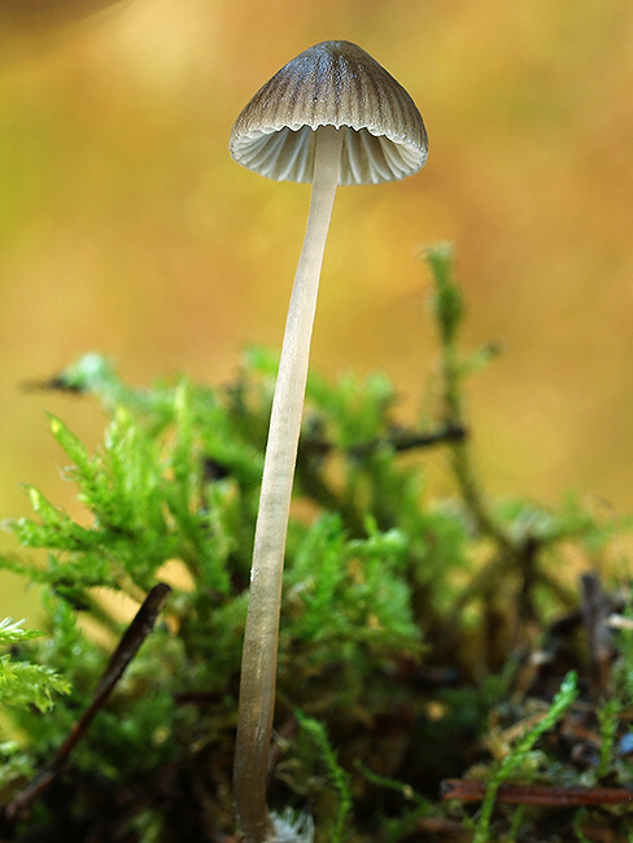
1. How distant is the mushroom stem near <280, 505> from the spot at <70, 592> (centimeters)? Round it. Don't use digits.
Two centimetres.
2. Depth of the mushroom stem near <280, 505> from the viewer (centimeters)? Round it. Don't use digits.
Eight centimetres.
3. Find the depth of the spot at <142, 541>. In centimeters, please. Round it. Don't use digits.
Ten centimetres.
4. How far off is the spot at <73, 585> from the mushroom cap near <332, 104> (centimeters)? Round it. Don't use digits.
Five centimetres.
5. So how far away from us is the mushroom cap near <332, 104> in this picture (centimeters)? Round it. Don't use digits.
Eight centimetres.
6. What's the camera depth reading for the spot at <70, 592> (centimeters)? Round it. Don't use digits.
Nine centimetres.
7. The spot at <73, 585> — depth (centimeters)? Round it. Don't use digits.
Nine centimetres.
